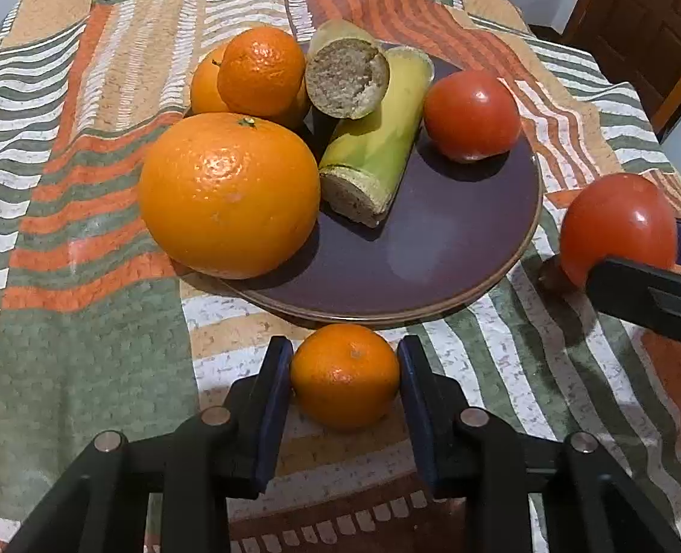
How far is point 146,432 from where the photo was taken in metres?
0.117

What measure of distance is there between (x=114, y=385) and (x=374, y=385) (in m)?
0.104

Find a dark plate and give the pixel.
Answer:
(443, 249)

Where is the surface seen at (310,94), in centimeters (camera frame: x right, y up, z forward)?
(-1.2, 7.0, 13.2)

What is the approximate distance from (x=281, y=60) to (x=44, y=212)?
0.159 metres

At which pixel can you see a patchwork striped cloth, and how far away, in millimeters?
[75,286], 146 millimeters

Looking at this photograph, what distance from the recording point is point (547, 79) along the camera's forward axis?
0.811 ft

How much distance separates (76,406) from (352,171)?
151 mm

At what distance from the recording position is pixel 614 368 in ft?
0.430

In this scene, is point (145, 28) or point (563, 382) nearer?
point (563, 382)

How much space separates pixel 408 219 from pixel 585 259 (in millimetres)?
87

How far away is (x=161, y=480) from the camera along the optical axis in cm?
6.5

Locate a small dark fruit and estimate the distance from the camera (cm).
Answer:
[552, 277], 14.8 cm

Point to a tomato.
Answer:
[470, 115]

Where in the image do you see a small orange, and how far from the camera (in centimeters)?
[345, 376], 10.4 centimeters

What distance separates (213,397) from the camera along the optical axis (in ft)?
0.406

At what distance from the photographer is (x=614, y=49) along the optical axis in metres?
1.243

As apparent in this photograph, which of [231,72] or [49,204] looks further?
[49,204]

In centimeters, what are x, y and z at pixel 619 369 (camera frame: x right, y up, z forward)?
(12.6, -4.5, 13.1)

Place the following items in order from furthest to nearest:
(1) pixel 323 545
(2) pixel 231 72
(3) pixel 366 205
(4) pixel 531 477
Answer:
(3) pixel 366 205 > (2) pixel 231 72 > (1) pixel 323 545 > (4) pixel 531 477

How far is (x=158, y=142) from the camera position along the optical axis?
0.111m

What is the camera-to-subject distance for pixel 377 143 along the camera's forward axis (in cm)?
14.7
